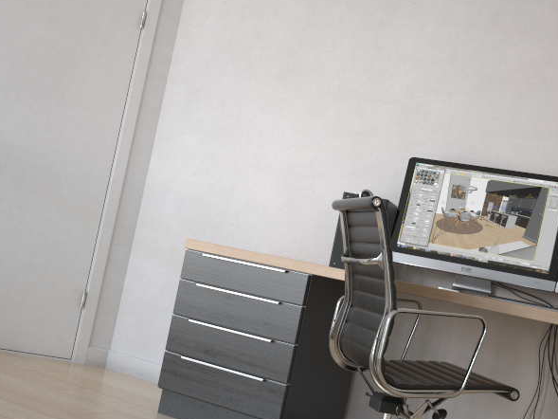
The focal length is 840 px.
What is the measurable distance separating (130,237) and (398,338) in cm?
164

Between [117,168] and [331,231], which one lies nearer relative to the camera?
[331,231]

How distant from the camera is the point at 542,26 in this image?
354cm

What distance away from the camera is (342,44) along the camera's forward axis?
4.06 meters

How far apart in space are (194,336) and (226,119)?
130cm

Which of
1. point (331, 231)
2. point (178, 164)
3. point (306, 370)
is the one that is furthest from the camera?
point (178, 164)

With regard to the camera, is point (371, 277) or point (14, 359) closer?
point (371, 277)

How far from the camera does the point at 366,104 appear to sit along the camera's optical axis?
3933 mm

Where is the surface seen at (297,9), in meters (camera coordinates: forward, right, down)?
(4.23, 0.09, -0.99)

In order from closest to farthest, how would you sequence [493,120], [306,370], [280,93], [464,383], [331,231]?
[464,383] → [306,370] → [493,120] → [331,231] → [280,93]

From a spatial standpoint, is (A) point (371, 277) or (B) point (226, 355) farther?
(B) point (226, 355)

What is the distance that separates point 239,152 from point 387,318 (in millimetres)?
1908

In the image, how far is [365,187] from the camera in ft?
12.7

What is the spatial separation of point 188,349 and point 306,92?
1.40 metres

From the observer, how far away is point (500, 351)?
11.2 feet

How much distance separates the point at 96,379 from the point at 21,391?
0.60 m

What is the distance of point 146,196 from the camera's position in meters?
4.56

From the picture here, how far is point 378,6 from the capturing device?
157 inches

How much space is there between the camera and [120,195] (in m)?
4.55

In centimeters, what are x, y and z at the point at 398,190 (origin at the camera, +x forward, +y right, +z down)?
(377, 54, -9)

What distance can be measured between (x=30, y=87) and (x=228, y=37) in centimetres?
104

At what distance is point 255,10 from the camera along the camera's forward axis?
437 centimetres

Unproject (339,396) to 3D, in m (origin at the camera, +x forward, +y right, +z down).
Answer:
(3.61, 0.26, 0.81)
